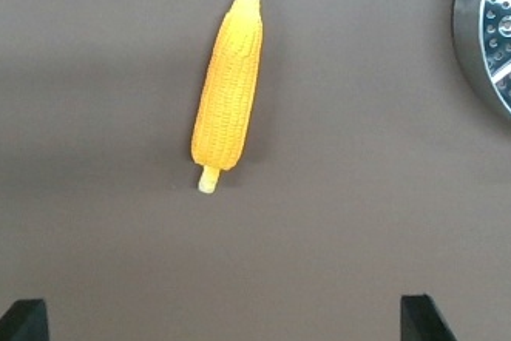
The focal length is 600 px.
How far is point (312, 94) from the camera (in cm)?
60.1
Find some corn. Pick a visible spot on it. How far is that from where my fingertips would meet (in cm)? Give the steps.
Where the fingertips would meet: pixel (226, 306), depth ≈ 16.4 cm
Corn: pixel (226, 97), depth ≈ 55.6 cm
Ahead = object depth − fingertip depth = 55.6 − 16.4 = 39.2 cm
Right of the fingertips ≈ -2.6 cm
Down from the fingertips ≈ -5.1 cm
Total distance = √(ahead² + right² + down²) = √(39.2² + (-2.6)² + (-5.1)²) = 39.6 cm
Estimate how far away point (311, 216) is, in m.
0.624
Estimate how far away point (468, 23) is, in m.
0.545
